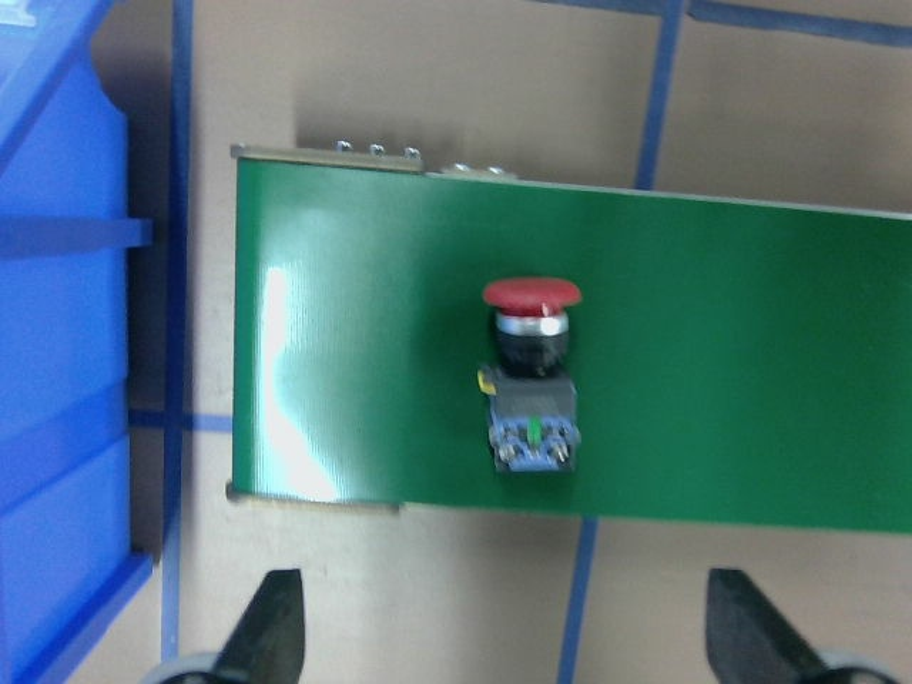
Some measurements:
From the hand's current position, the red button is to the right.
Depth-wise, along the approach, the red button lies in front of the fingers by 5 in.
